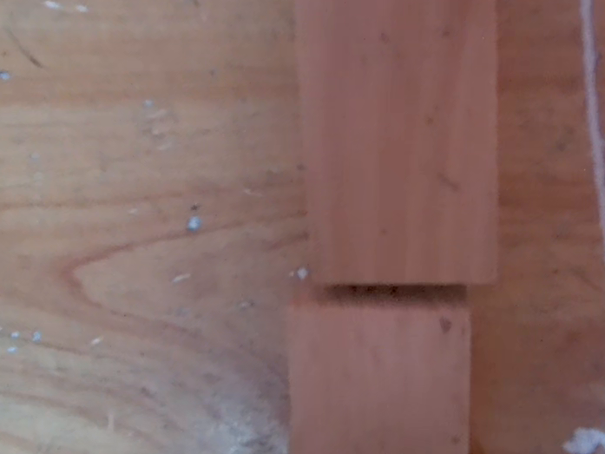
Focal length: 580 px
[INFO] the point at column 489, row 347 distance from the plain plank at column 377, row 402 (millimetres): 21
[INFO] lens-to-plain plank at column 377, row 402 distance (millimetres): 82
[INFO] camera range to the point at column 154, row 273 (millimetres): 100
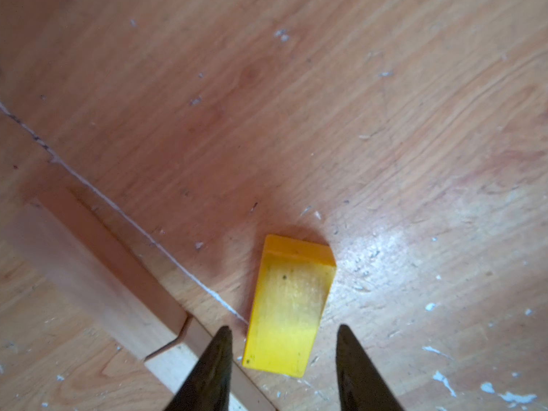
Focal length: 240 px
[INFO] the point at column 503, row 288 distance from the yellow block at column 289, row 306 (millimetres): 99
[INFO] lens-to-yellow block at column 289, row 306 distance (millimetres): 101
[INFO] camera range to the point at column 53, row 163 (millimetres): 101
